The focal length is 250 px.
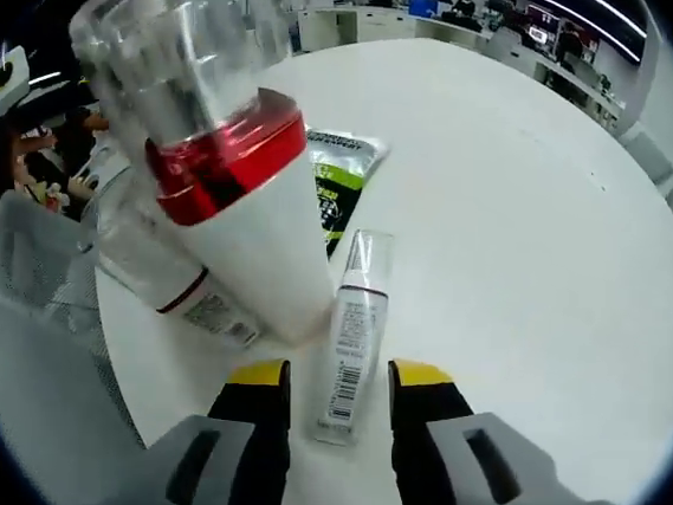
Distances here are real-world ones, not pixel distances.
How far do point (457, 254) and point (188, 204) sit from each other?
6.80 inches

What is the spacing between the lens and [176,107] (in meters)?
0.033

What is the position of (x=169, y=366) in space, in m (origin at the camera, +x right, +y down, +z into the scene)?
(-0.118, 0.080, 0.135)

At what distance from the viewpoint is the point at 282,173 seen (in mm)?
53

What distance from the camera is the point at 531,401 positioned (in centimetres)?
10.6

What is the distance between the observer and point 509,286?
0.151 m

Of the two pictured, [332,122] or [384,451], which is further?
[332,122]

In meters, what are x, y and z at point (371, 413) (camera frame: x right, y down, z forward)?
(0.019, 0.091, 0.119)

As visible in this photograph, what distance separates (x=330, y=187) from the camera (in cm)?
20.5

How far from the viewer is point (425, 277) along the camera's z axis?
0.161 m

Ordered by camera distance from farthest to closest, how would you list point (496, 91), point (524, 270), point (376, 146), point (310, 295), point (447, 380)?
point (496, 91) > point (376, 146) > point (524, 270) > point (310, 295) > point (447, 380)

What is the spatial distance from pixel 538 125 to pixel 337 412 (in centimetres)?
49.5

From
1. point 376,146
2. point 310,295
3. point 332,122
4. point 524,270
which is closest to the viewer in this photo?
point 310,295

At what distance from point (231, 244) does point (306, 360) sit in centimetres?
10.4

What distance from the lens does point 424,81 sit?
0.353 meters

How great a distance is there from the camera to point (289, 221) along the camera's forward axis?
0.216 ft

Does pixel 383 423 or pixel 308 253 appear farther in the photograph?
pixel 383 423

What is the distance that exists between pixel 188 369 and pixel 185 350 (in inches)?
0.55

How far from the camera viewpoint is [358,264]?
0.138 metres

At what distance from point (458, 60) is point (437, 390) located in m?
0.756

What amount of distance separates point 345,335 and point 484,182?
0.199 m

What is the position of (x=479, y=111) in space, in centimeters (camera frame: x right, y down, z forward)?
(21.7, -21.5, 29.2)

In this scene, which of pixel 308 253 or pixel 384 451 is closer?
pixel 308 253
